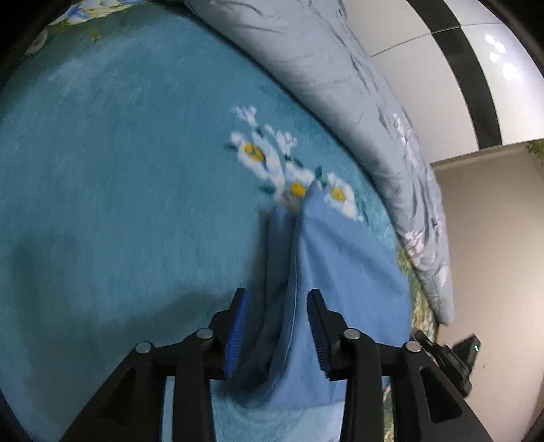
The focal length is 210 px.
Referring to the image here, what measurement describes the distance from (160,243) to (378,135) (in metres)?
0.37

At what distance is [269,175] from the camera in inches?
8.04

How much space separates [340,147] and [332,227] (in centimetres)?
18.9

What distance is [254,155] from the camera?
0.20m

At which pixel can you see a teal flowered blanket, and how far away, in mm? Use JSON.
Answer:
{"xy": [118, 170], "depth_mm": 113}

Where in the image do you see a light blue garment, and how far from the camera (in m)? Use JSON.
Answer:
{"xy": [339, 265], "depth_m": 0.196}

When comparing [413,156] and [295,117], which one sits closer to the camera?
[295,117]

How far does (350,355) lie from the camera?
7.0cm

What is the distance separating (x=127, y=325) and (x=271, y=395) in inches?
4.42

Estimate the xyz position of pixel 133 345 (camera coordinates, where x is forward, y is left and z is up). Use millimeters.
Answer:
(104, 95, -71)

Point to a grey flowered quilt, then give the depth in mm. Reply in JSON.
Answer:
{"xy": [322, 67], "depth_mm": 236}

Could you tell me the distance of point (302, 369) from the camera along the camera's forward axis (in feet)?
0.47

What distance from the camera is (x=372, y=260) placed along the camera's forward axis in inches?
9.22

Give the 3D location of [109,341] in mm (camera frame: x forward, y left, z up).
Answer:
(93, 108, -67)

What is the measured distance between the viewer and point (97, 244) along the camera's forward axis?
9.9 cm

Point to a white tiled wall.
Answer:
(442, 67)

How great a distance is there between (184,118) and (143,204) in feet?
0.28

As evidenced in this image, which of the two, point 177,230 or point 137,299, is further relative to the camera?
point 177,230

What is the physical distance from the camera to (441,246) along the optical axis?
22.30 inches

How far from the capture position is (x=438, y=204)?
886mm

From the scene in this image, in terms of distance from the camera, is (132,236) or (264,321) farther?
(264,321)
